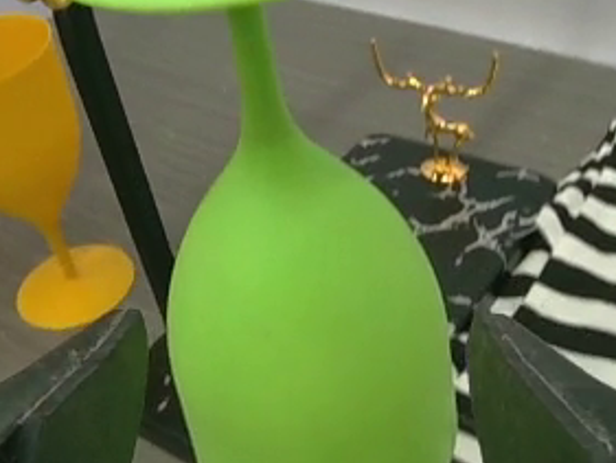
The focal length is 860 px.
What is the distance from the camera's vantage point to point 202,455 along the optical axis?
24.6 centimetres

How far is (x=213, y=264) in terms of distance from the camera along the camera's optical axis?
21.0 centimetres

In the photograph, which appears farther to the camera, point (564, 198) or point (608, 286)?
point (564, 198)

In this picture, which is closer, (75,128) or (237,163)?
(237,163)

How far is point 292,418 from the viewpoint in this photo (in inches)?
8.37

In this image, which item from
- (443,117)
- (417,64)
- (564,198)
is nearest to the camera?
(564,198)

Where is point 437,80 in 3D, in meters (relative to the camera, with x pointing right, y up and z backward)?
(0.100, 0.117, -0.664)

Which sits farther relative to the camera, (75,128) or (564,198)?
(564,198)

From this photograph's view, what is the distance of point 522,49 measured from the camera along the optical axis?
26.74 inches

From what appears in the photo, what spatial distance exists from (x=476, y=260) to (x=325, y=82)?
26.1 centimetres

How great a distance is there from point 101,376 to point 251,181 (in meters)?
0.088

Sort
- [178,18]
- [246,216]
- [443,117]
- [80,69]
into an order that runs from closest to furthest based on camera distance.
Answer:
[246,216] < [80,69] < [443,117] < [178,18]

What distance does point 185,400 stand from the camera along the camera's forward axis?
0.782 feet

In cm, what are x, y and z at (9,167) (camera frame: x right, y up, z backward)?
(-15.2, 3.3, -44.1)

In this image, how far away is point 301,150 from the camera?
0.205 m

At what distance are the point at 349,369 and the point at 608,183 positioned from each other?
14.12 inches

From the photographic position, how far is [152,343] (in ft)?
1.530

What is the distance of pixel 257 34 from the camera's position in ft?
0.593

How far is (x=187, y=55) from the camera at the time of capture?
757 millimetres

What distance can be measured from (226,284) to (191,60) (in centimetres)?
57.1

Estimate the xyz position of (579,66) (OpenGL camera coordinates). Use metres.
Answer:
(0.205, 0.124, -0.647)

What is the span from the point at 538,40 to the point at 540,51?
3.5 centimetres

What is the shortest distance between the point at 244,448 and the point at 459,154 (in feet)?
1.189
